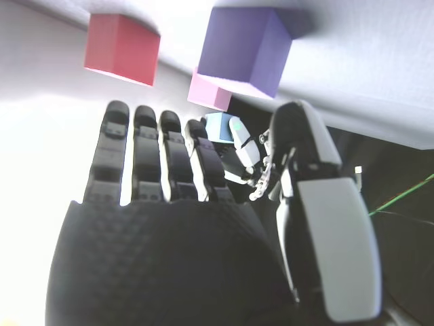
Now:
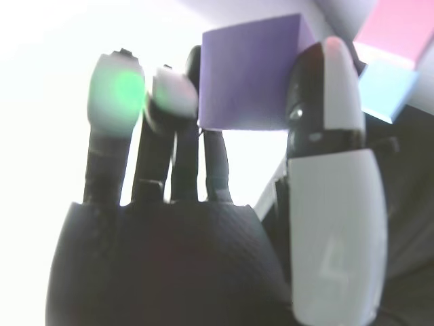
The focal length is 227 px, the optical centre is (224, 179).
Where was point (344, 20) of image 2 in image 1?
[187, 69]
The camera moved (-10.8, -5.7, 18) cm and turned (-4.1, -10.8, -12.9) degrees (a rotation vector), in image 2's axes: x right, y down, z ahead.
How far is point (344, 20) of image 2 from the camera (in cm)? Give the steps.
Match in image 1: (187, 69)
Lens distortion: too large to triangulate
Depth by eye ≈ 33.5 cm
